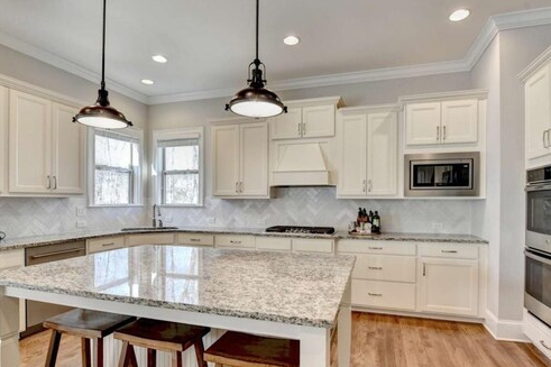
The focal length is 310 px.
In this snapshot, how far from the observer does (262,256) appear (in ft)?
6.90

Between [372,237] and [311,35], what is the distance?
2194 mm

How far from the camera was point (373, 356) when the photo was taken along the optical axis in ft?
7.78

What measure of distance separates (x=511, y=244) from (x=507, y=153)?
2.70 feet

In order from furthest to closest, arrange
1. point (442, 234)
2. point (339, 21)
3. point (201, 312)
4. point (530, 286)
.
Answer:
point (442, 234) → point (339, 21) → point (530, 286) → point (201, 312)

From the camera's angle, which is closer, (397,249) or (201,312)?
(201,312)

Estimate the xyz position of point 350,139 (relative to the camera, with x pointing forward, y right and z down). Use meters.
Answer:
(3.67, 0.93, -0.52)

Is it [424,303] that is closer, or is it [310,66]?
[424,303]

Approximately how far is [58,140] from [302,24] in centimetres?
281

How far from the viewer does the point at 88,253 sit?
341cm

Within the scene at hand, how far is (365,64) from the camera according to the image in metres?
3.70

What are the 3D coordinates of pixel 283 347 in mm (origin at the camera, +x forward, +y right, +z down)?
(1347, 40, 747)

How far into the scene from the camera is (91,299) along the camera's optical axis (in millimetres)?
1417

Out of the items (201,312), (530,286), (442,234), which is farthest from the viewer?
(442,234)

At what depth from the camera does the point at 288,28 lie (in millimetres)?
3022

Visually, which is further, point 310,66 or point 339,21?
point 310,66

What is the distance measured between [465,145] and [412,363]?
2227mm

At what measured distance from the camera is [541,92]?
2287mm

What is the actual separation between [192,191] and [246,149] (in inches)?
48.2

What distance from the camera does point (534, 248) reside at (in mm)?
2258

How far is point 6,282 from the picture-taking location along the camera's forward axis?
1570 mm

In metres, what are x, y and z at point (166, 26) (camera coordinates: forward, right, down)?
(3.09, -1.01, -1.47)

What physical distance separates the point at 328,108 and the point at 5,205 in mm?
3575
